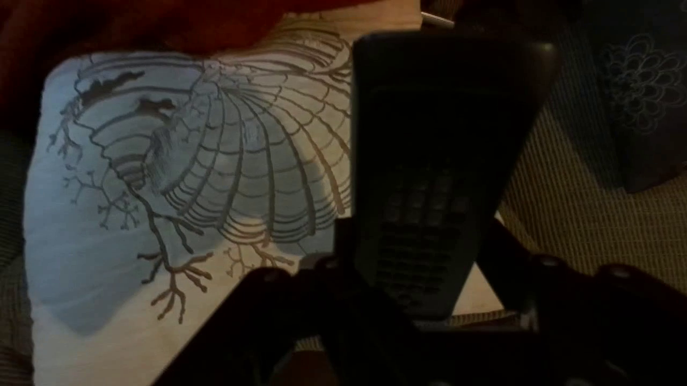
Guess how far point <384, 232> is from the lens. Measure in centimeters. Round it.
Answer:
14
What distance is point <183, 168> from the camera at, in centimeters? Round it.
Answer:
31
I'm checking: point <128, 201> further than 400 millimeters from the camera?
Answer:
no
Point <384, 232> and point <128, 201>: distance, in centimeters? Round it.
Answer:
25
